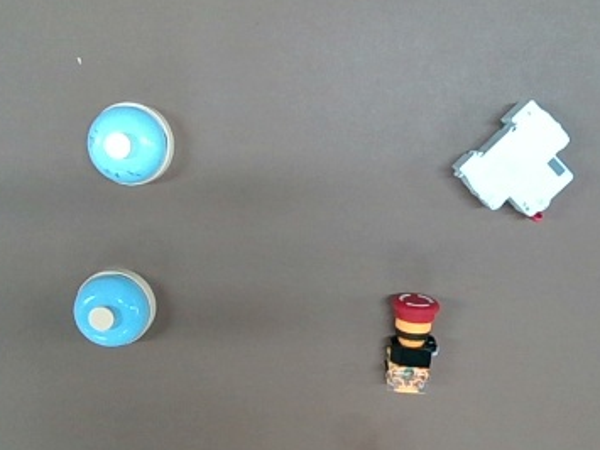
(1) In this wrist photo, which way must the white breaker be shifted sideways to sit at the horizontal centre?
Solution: left
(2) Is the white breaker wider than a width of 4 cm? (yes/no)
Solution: yes
